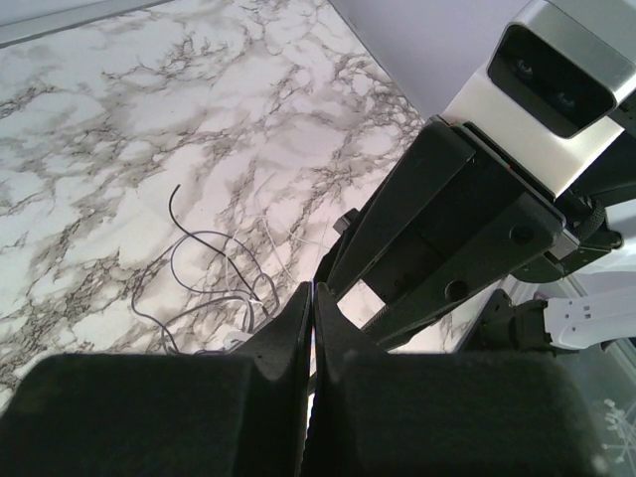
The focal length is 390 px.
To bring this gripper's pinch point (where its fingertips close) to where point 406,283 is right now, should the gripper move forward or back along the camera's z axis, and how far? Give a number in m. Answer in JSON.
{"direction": "forward", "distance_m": 0.021}

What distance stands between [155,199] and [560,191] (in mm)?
451

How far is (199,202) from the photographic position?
0.513m

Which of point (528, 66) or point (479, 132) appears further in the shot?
point (479, 132)

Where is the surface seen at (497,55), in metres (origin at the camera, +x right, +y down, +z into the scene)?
(0.064, -0.066, 0.137)

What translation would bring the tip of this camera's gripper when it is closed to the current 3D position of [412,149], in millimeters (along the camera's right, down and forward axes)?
(45, -55, 9)

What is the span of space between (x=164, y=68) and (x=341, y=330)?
1.881 ft

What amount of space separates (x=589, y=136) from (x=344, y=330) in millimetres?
123

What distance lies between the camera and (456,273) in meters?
0.159

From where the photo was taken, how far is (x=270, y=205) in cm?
56.2

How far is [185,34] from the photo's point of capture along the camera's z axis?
0.584 meters

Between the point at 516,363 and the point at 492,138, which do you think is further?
the point at 492,138

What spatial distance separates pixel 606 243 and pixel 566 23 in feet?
0.711

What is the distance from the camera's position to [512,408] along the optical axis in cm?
3.1

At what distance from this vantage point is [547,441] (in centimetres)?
2.9

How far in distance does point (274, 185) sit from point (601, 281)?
0.734 m

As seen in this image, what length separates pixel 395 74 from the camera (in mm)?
812

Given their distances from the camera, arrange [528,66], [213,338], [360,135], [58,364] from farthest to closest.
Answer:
[360,135], [213,338], [528,66], [58,364]

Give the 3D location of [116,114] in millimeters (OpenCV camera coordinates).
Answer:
(-259, -161, 498)

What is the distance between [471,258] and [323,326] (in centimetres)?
8.5

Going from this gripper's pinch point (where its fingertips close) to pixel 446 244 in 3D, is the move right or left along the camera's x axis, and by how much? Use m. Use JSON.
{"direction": "right", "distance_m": 0.060}

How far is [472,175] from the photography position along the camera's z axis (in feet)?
0.513

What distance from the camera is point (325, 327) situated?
0.318 feet

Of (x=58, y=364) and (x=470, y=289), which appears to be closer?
(x=58, y=364)

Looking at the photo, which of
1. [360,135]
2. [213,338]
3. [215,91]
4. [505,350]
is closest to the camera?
[213,338]

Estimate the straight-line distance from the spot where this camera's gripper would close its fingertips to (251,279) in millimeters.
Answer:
374

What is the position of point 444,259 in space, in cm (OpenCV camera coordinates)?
(5.3, 0.8, 16.4)
